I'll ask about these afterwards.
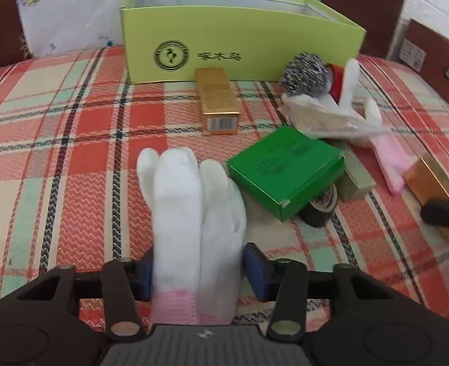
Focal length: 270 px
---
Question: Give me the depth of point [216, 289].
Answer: Maybe 12.4 cm.

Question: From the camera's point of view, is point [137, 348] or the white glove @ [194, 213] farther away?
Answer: The white glove @ [194, 213] is farther.

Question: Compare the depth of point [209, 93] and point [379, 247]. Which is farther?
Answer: Probably point [209, 93].

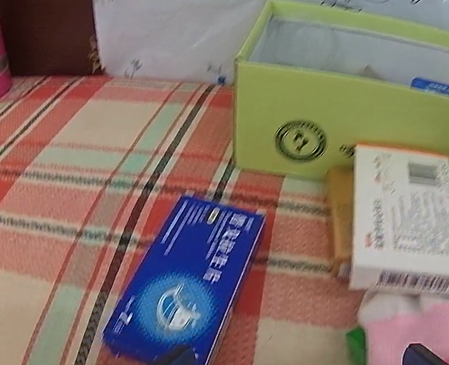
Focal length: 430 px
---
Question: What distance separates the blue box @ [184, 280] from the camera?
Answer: Looks like 22.1 cm.

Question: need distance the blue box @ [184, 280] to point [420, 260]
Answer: Best guess: 12.1 cm.

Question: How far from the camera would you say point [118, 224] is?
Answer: Its depth is about 27.5 cm.

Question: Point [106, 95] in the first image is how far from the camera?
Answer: Approximately 25.0 cm.

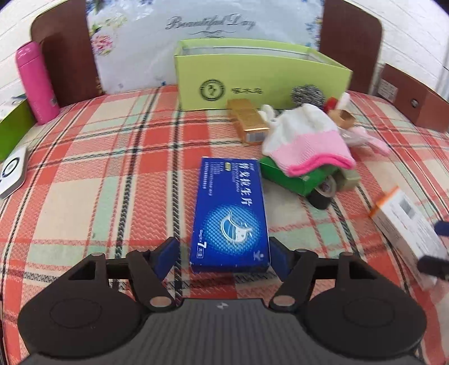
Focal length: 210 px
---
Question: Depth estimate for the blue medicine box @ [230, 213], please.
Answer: The depth is 14.9 cm.

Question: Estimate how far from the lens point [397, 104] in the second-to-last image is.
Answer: Roughly 25.0 cm.

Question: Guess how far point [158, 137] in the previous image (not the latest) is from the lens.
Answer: I'd estimate 34.8 cm.

